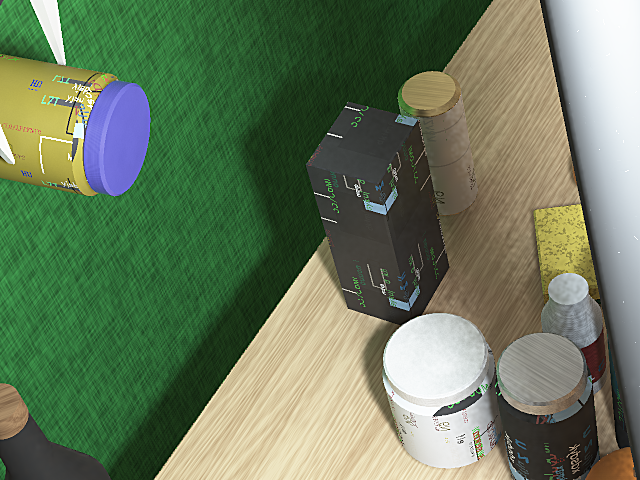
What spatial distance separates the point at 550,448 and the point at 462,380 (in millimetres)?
83

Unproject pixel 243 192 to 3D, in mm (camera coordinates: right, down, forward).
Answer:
(-84, -52, 1685)

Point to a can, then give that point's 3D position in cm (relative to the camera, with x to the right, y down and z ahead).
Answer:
(443, 137), at (10.3, -8.6, 127.9)

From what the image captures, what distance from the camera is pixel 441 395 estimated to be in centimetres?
111.9

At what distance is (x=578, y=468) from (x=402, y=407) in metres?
0.136

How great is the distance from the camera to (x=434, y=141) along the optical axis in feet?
4.205

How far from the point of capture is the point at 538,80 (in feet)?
4.740

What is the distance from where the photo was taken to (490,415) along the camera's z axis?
1.161 meters

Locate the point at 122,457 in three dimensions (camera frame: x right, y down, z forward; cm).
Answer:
(-21.0, 23.2, 163.3)

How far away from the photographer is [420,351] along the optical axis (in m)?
1.147

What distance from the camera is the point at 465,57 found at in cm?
148.4

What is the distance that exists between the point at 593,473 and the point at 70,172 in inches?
16.85

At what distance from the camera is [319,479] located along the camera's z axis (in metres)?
1.210

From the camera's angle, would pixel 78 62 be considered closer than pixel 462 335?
No

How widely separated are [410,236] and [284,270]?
603mm

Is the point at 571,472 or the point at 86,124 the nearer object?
the point at 86,124

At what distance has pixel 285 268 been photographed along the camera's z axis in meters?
1.819

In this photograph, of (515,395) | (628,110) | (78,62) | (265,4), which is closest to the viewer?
(628,110)
